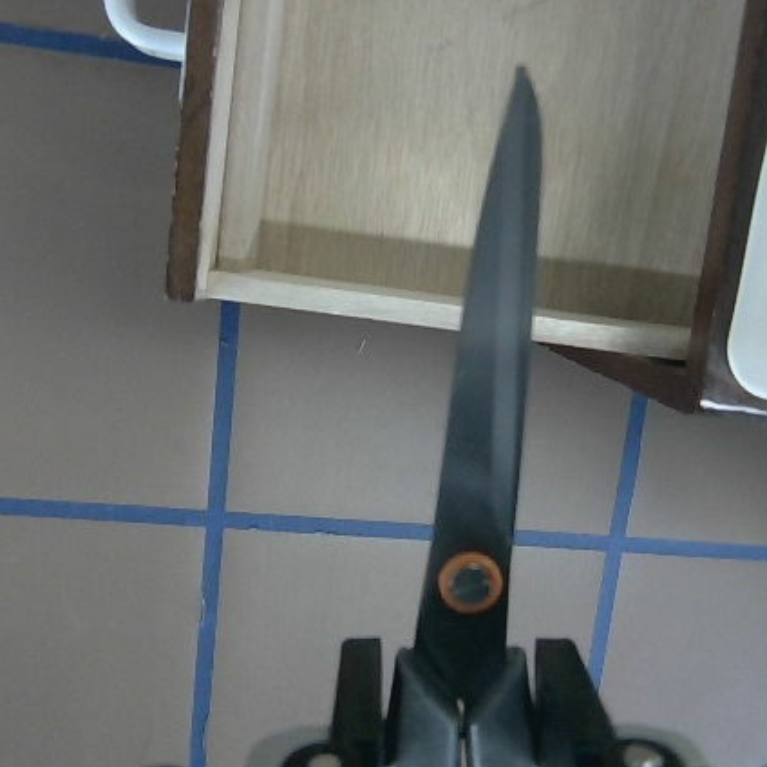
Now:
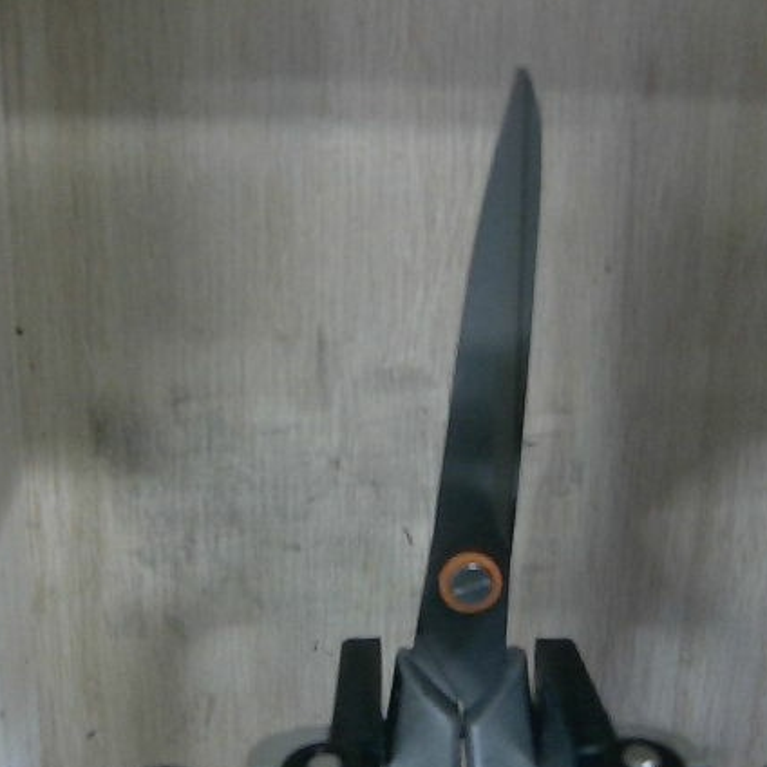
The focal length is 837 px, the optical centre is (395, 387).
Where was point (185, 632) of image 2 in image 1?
out of view
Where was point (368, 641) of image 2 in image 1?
on the gripper
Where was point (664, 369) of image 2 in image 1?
out of view
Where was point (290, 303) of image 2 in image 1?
out of view
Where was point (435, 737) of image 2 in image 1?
moved
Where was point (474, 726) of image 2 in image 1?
moved
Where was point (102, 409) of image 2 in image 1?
out of view
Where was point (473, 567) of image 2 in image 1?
moved
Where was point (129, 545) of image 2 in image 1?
out of view
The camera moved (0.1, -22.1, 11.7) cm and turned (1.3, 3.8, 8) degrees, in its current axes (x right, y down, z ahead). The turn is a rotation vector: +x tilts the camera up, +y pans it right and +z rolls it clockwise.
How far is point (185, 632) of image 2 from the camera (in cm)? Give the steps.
Match in image 1: out of view, so can't triangulate
Depth by eye: about 19.6 cm
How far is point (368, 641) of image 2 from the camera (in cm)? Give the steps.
Match in image 1: it moves with the camera, so can't triangulate
Depth by eye: about 15.5 cm
